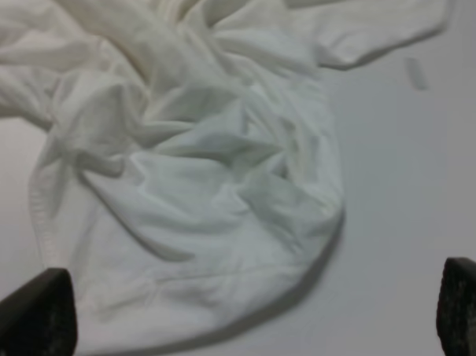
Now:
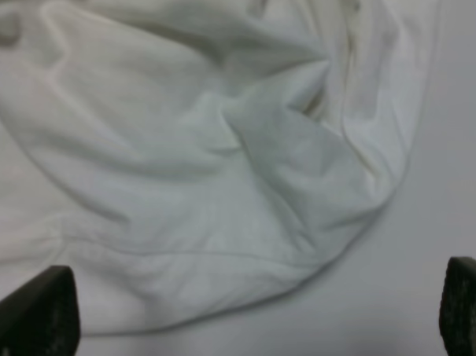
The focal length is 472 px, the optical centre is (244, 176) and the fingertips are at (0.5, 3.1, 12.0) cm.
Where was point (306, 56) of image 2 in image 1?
[273, 150]
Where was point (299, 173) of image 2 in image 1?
[285, 206]
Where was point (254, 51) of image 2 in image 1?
[246, 154]
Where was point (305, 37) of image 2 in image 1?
[270, 141]
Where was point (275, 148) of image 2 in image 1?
[269, 196]
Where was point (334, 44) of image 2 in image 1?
[286, 144]
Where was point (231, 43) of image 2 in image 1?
[234, 153]
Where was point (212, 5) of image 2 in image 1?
[222, 135]
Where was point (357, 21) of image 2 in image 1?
[295, 133]
